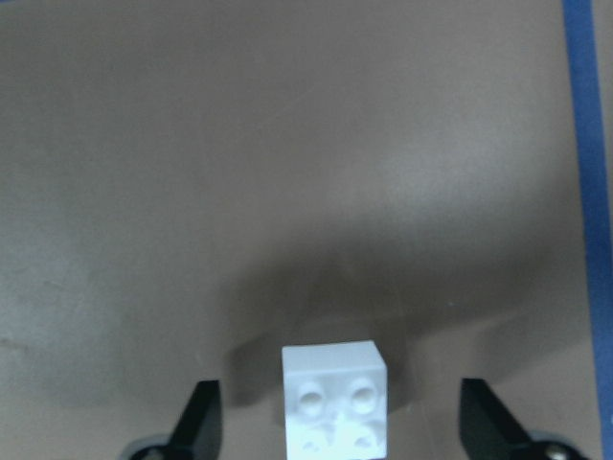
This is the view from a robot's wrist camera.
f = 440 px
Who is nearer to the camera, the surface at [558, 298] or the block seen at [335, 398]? the block seen at [335, 398]
